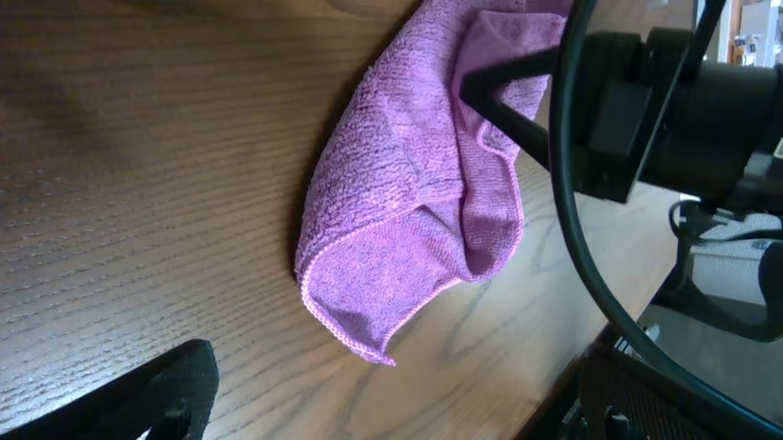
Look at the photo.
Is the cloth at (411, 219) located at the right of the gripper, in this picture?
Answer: yes
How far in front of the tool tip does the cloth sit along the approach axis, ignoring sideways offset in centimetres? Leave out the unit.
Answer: 13.6
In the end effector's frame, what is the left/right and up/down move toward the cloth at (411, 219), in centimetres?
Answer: right: 1.0, then down: 2.8
